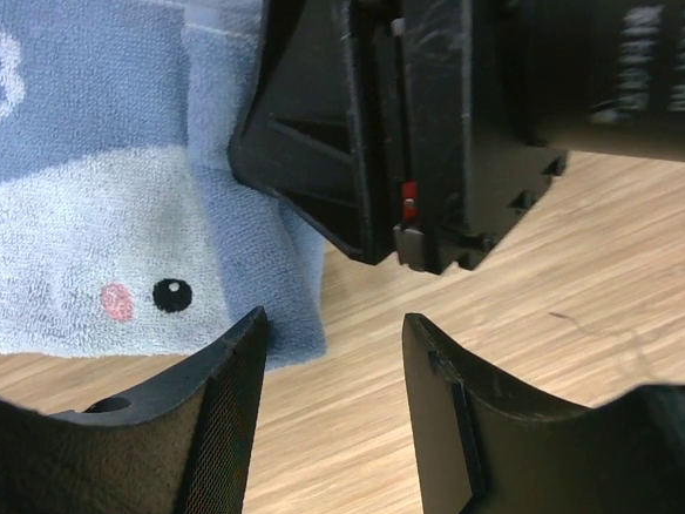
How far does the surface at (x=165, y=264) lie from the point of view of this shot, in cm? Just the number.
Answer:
16.6
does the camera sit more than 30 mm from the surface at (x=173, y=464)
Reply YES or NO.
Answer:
YES
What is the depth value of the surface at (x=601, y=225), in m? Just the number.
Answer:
0.199
